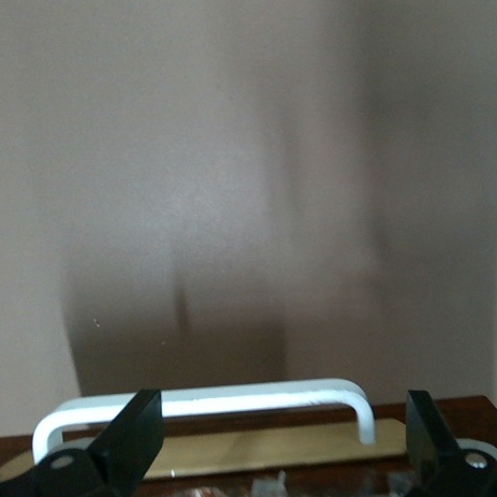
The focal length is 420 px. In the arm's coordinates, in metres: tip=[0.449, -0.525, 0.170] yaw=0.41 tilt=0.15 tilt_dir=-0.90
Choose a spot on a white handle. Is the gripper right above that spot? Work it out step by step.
White handle: at (316, 392)
Going straight down, the gripper lands at: (289, 269)
Gap right in the picture ≈ 0.013 m
Gap up in the picture ≈ -0.024 m
Picture right, in the arm's axes = (cos(yaw), sin(yaw)) = (cos(0.41), sin(0.41)) = (0.917, 0.399)
Picture up, in the arm's axes = (-sin(yaw), cos(yaw)) = (-0.399, 0.917)
Move = gap right × picture right + gap up × picture up = 0.013 × (0.917, 0.399) + (-0.024) × (-0.399, 0.917) = (0.021, -0.017) m
Goal = tip + move = (0.449, -0.525) + (0.021, -0.017) = (0.470, -0.542) m
Distance to move = √(0.021² + (-0.017)²) = 0.027 m
Lined up (within 0.02 m)? 0.027 ≥ 0.02, so no
